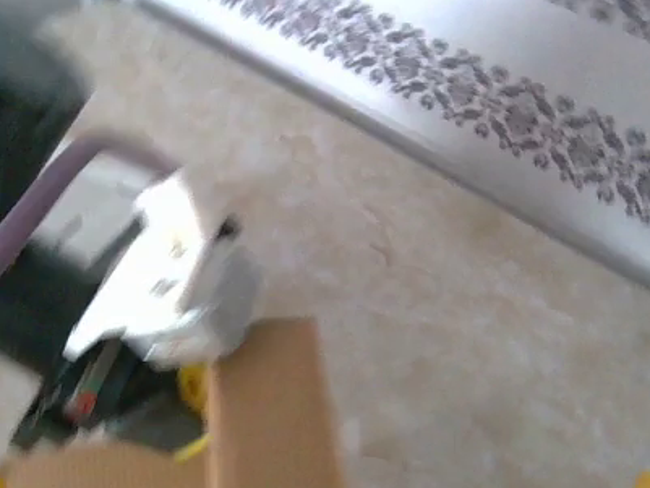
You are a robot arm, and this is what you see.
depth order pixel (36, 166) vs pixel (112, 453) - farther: pixel (112, 453)
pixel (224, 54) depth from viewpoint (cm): 71.9
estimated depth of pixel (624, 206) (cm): 51.6
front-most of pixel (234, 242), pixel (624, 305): pixel (234, 242)
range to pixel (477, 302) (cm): 48.8
